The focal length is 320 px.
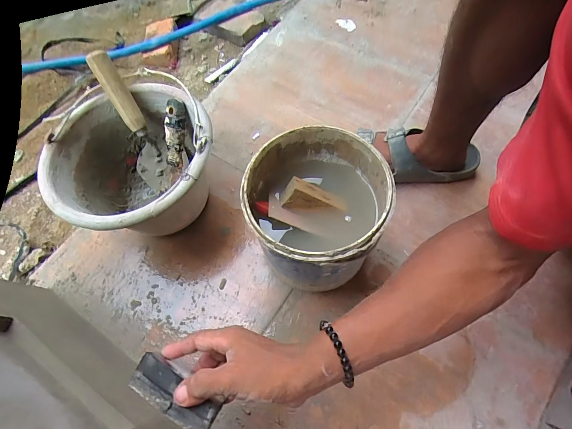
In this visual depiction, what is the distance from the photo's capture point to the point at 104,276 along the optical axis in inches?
21.57

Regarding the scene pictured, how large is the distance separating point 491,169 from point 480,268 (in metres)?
0.337

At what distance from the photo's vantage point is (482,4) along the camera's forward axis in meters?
0.284

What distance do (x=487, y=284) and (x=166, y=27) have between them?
901mm

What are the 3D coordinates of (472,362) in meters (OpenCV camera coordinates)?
(0.268, 0.214, 0.464)

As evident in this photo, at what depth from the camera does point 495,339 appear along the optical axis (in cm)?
47.4

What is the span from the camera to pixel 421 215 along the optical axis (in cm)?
55.3

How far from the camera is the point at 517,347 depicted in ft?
1.540

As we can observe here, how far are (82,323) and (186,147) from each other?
1.088 ft

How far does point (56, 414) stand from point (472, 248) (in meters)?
0.421

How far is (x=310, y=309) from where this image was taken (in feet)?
1.644

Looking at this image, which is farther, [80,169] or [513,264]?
[80,169]

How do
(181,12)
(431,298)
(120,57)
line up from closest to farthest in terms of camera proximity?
1. (431,298)
2. (120,57)
3. (181,12)

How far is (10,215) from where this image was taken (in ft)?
2.013

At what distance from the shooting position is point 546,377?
17.62 inches

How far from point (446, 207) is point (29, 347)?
620mm

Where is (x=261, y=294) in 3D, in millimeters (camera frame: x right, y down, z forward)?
(-39, 129, 517)

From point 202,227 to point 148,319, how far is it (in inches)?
6.87

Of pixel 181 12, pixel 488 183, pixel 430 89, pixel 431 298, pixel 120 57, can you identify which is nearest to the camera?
pixel 431 298

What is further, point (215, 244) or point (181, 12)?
point (181, 12)

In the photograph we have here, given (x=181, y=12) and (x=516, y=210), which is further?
(x=181, y=12)

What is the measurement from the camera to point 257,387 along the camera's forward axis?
273 mm

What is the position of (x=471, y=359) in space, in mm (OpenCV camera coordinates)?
(268, 210, 466)
